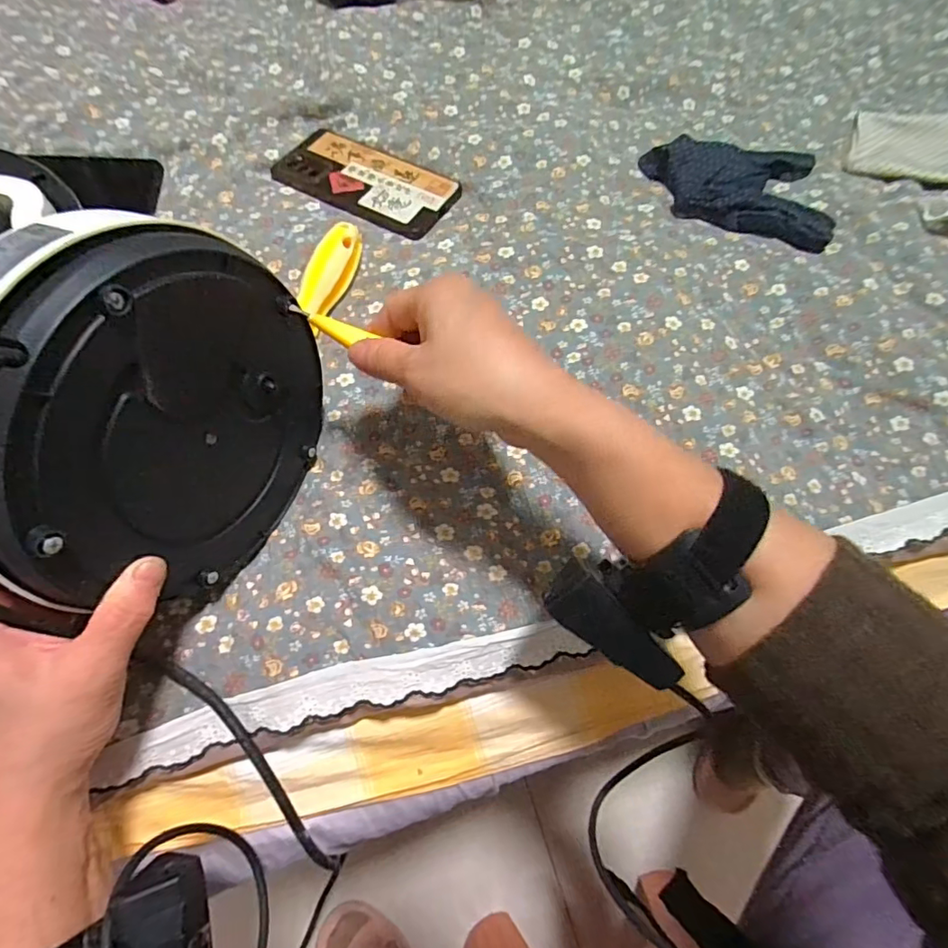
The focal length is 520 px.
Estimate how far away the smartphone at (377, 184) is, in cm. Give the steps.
Opposite edges: (288, 151), (444, 215)
Physical size across the line of sight ≈ 15.1 cm
Size in the image = √((444 − 288)² + (215 − 151)²) = 169 px
Distance from the camera = focal length × physical size / size in the image = 520 × 15.1 / 169 = 46.5 cm
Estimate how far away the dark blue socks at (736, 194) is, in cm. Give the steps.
Opposite edges: (638, 168), (833, 221)
Physical size across the line of sight ≈ 17.5 cm
Size in the image = √((833 − 638)² + (221 − 168)²) = 202 px
Distance from the camera = focal length × physical size / size in the image = 520 × 17.5 / 202 = 45.0 cm
